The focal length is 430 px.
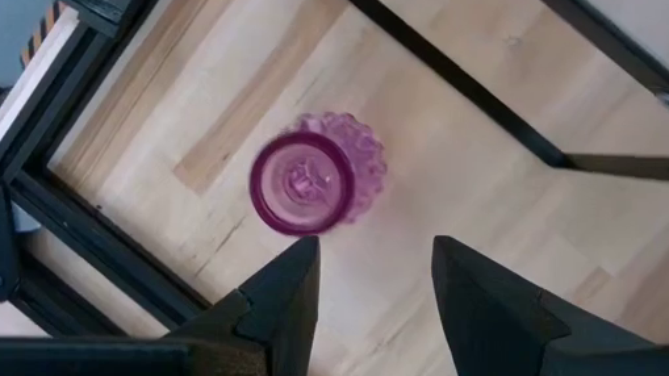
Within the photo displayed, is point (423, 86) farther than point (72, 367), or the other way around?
point (423, 86)

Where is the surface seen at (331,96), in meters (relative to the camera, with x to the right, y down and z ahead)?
(-0.001, -0.054, 0.252)

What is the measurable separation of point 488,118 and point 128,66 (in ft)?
0.723

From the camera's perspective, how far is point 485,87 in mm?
242

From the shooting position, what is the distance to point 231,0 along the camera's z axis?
252 millimetres

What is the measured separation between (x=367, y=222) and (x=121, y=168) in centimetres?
15.9

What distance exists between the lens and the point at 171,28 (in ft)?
0.844

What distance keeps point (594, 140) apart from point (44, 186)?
33.0 centimetres

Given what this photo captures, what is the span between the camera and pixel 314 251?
0.094m

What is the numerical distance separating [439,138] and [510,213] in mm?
61

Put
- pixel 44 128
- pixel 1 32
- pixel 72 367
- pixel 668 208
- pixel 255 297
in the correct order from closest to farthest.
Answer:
pixel 72 367
pixel 255 297
pixel 668 208
pixel 44 128
pixel 1 32

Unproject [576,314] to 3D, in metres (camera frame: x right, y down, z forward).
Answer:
(0.038, 0.020, 0.065)

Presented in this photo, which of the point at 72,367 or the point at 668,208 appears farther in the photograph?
the point at 668,208

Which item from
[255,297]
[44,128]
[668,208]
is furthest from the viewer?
[44,128]

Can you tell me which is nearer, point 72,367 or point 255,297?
point 72,367

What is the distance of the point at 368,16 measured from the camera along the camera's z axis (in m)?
0.244

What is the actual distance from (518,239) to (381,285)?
8.6 centimetres

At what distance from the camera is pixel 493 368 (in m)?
0.074

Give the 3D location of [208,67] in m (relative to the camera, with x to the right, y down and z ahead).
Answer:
(-0.076, -0.073, 0.258)

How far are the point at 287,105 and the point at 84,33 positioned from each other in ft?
0.412

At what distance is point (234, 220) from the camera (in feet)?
0.876

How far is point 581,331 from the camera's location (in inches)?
2.37

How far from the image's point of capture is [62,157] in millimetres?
274
